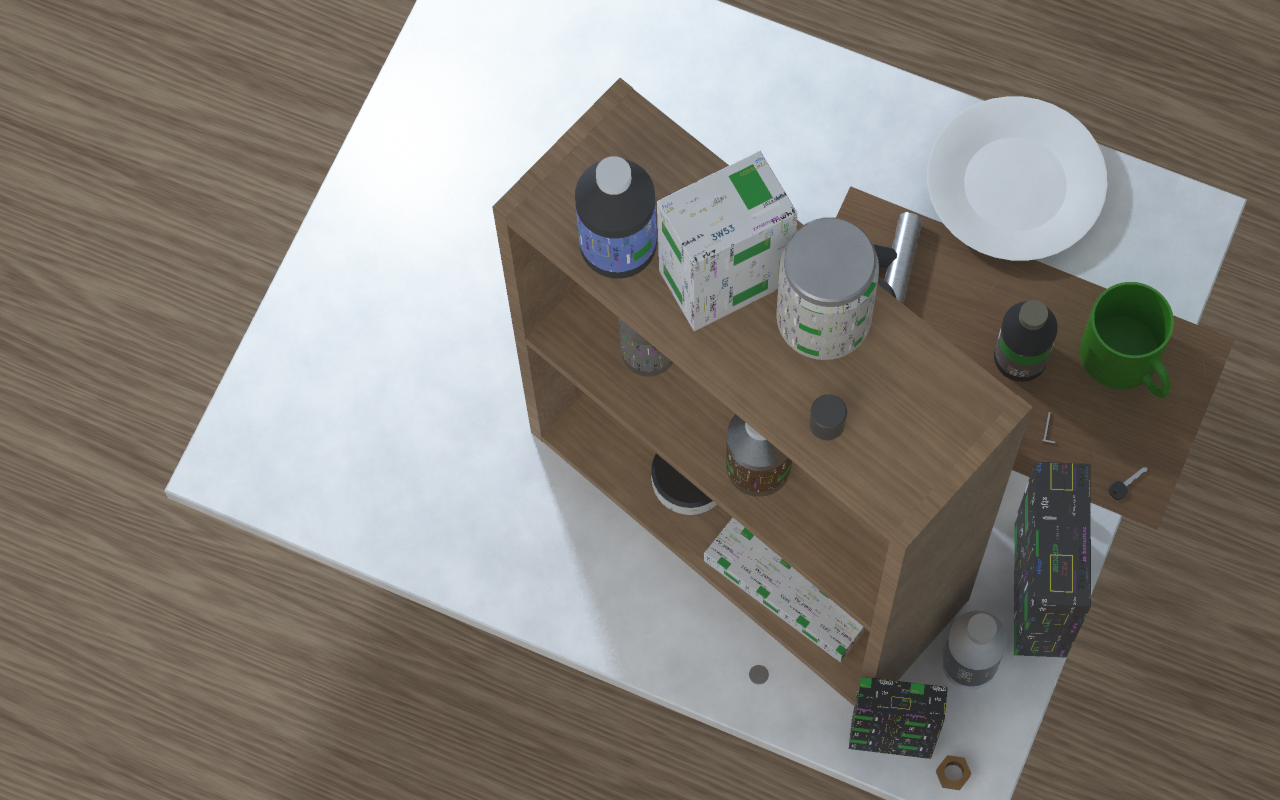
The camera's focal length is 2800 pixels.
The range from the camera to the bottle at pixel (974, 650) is 2.91 m.
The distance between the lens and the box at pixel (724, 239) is 2.36 m.
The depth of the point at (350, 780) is 3.70 m.
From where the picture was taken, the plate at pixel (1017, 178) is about 3.22 m away.
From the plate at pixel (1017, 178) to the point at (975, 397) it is 0.80 m.
